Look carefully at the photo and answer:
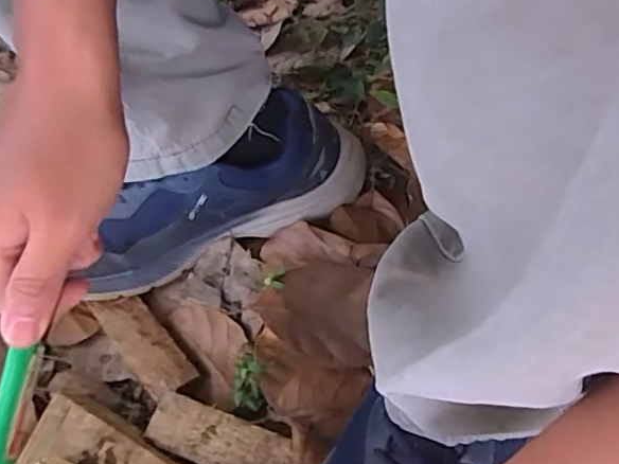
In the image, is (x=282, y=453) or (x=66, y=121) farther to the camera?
(x=282, y=453)

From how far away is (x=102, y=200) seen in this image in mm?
299

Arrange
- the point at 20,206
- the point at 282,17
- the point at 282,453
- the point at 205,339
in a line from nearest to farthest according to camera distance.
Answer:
the point at 20,206
the point at 282,453
the point at 205,339
the point at 282,17

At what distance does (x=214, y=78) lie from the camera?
1.477 feet

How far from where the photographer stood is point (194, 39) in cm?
43.7

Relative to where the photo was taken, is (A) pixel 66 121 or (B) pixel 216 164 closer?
(A) pixel 66 121

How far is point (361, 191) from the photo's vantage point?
0.542 meters

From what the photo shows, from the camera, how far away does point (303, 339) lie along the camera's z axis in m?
0.457

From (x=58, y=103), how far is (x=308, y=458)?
0.885 ft

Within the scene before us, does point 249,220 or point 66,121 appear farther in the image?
point 249,220

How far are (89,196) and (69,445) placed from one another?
225 mm

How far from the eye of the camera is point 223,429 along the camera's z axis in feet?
1.458

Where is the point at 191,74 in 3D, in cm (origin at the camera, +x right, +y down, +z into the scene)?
(-8.3, -11.1, 44.3)

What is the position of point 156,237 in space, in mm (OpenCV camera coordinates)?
(-117, 3, 499)

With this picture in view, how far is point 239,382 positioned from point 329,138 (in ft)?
0.640

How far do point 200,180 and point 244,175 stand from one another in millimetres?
32

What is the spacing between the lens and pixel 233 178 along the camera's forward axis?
0.469 meters

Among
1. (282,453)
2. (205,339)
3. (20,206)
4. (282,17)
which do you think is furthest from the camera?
(282,17)

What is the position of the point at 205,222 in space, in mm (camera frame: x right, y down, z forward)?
(-81, -9, 503)

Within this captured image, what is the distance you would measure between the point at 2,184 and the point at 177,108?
6.71 inches

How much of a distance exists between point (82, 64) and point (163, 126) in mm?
150

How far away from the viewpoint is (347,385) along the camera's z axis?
1.522 ft

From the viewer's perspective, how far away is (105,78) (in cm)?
29.9
